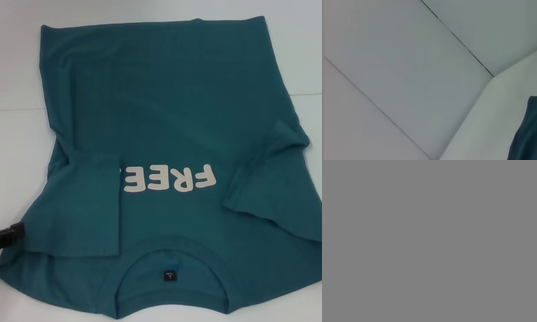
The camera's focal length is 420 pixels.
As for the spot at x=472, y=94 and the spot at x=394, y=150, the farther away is the spot at x=472, y=94.
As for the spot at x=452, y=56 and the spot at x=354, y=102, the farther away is the spot at x=452, y=56.
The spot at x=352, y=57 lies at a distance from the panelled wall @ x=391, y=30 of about 0.16 meters.
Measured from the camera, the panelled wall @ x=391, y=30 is 1.32 meters away.
